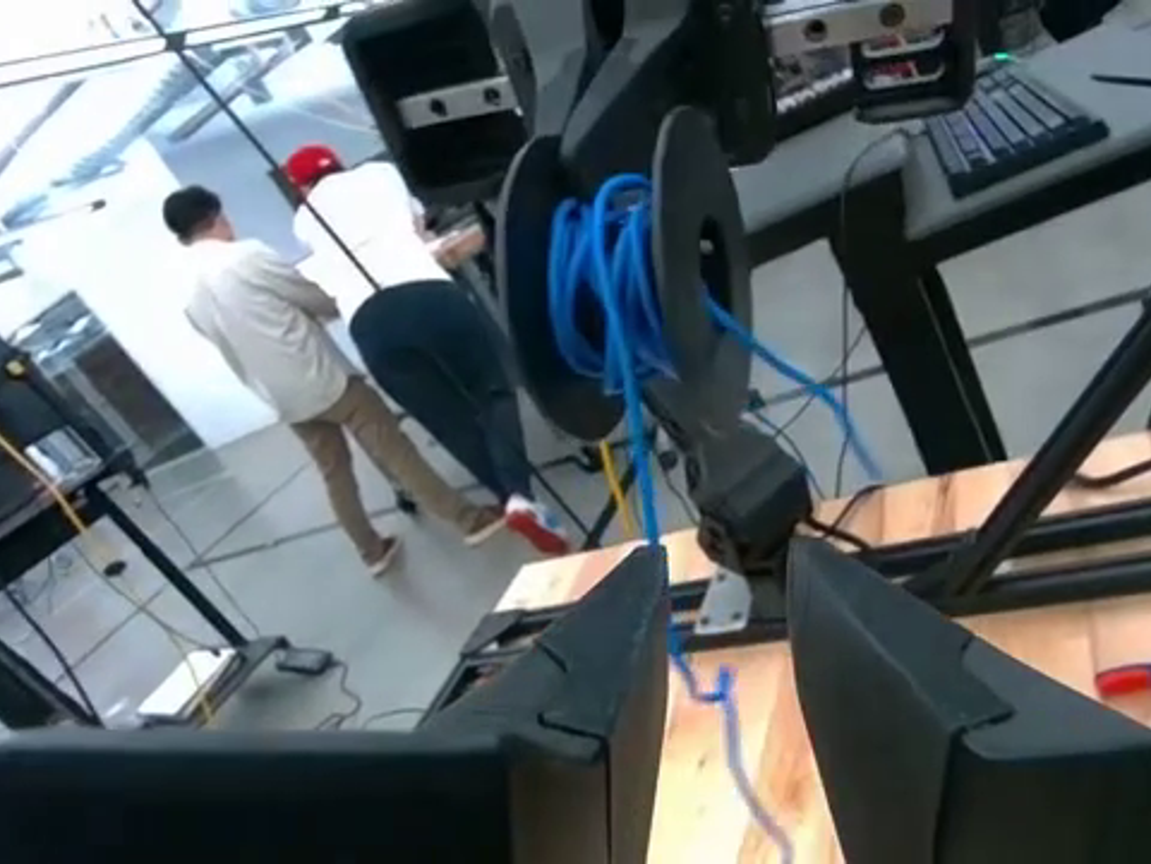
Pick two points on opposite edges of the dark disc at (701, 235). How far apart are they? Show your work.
Real size ≈ 6.6 cm
Edges: (700, 430), (703, 114)
Size in the image = √((703 − 700)² + (430 − 114)²) = 316 px
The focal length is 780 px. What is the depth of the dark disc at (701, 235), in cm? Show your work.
Distance = focal length × real size ÷ size in the image = 780 × 6.6 ÷ 316 = 16.3 cm
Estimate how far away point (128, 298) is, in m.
4.24
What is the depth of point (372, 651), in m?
2.67
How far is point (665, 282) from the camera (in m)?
0.15
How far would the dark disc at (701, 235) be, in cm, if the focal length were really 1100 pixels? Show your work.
Distance = focal length × real size ÷ size in the image = 1100 × 6.6 ÷ 316 = 23.0 cm
